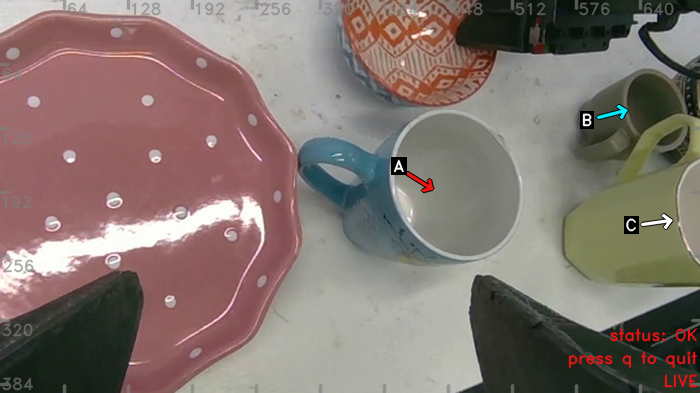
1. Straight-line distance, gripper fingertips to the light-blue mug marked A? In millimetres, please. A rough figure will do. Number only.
230
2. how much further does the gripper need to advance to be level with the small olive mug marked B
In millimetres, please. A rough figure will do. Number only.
249
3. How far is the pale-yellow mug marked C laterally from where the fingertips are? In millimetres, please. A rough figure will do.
217 right
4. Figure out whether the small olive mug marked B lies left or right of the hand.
right
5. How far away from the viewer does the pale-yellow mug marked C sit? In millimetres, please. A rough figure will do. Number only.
340
